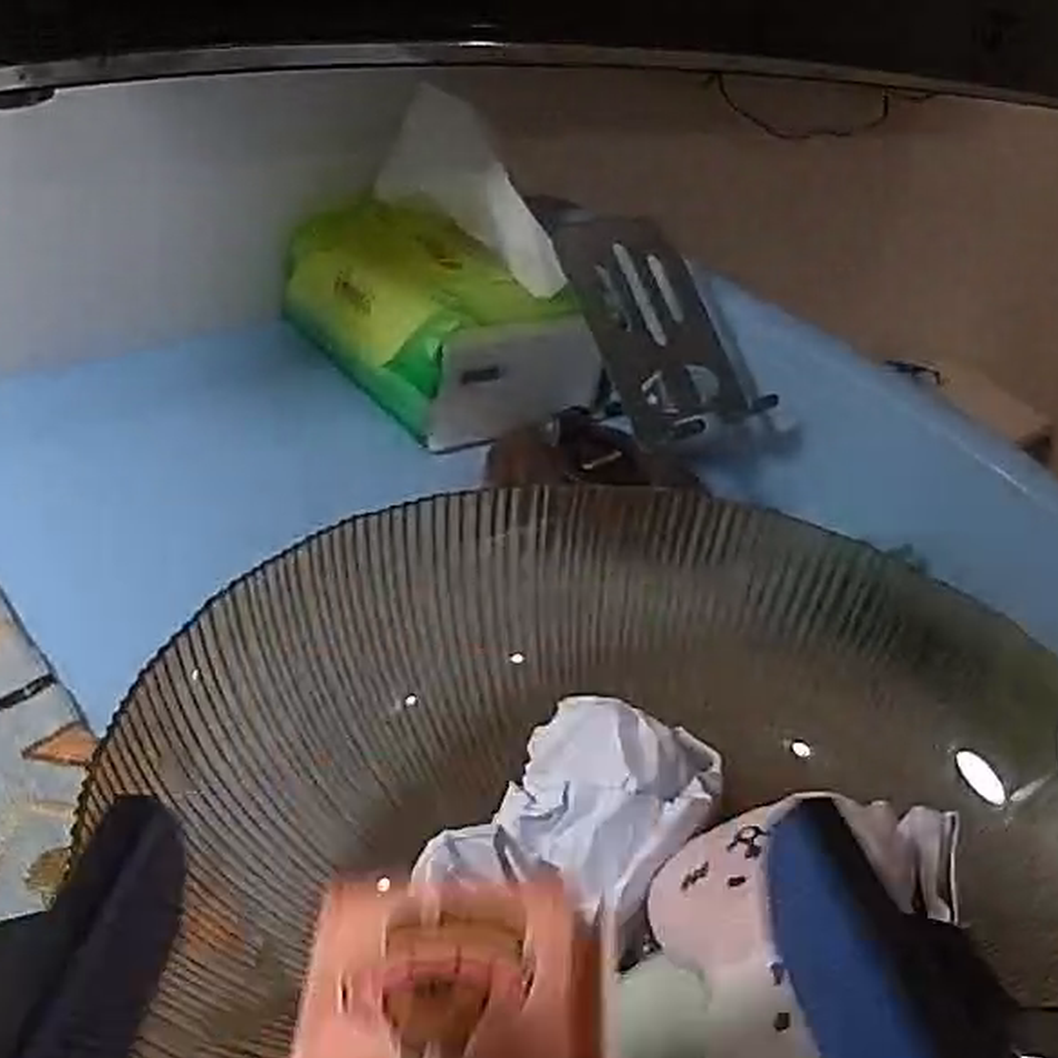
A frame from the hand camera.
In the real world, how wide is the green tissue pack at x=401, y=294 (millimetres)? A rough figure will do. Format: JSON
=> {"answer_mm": 81}
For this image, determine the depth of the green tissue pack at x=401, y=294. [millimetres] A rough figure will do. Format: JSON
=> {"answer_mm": 451}
